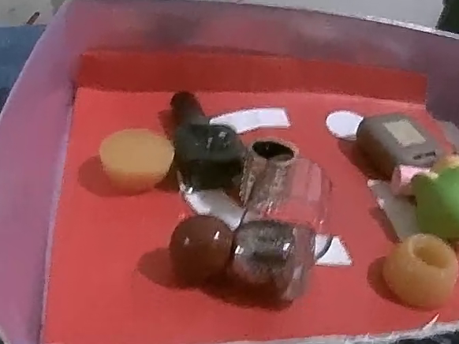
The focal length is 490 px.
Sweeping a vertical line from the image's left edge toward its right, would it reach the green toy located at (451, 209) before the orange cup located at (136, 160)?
no
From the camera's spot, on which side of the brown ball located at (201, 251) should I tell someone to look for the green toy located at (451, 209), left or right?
right
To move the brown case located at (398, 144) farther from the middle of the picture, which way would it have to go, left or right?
right
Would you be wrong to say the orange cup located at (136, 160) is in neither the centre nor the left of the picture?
yes
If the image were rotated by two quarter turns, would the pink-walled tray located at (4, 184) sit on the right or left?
right
